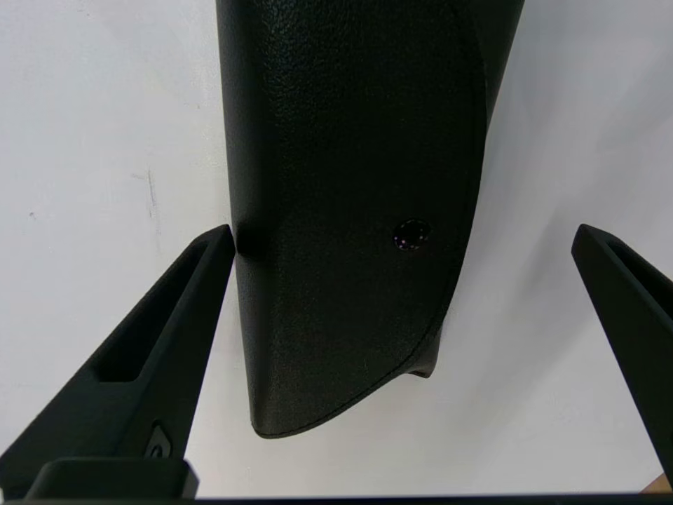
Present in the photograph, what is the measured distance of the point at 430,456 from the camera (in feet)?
0.739

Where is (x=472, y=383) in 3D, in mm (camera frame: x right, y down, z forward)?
(60, 57, 193)

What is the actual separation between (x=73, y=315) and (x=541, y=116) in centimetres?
19.1

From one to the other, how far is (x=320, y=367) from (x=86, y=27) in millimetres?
117

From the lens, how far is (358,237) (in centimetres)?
10.8

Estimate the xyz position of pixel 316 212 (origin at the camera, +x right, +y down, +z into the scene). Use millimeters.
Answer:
(-4, -9, 103)

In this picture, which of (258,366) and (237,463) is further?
(237,463)

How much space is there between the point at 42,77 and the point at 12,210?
0.175 feet

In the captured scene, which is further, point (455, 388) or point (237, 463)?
point (237, 463)

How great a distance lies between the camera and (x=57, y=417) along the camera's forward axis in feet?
0.231

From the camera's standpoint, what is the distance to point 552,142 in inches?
5.18

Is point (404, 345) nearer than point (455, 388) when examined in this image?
Yes

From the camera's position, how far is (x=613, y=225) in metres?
0.144

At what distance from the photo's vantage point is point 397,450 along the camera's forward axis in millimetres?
225

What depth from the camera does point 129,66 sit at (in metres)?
0.135

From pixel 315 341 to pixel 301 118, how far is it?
68 millimetres

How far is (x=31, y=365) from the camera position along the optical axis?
0.214 meters

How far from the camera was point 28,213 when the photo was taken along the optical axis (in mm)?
168

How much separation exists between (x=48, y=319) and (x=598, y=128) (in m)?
0.218

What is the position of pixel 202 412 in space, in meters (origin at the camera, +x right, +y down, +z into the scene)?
(-0.064, 0.077, 0.222)

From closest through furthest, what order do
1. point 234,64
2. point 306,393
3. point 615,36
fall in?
point 234,64 < point 615,36 < point 306,393

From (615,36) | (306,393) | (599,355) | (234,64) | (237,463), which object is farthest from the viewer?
(237,463)

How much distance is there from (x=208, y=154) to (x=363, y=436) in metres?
0.152
